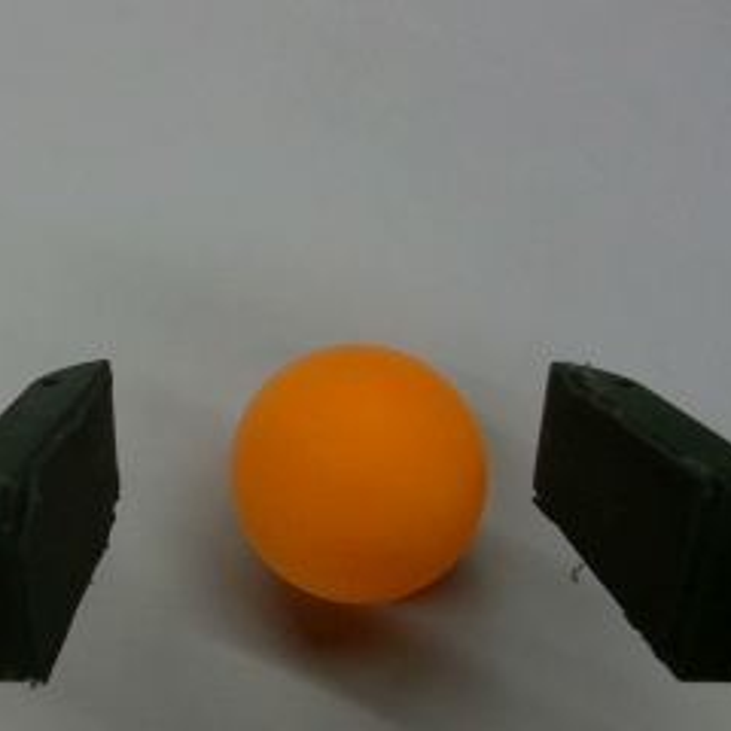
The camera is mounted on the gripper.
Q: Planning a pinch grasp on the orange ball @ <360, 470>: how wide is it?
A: About 0.04 metres across.
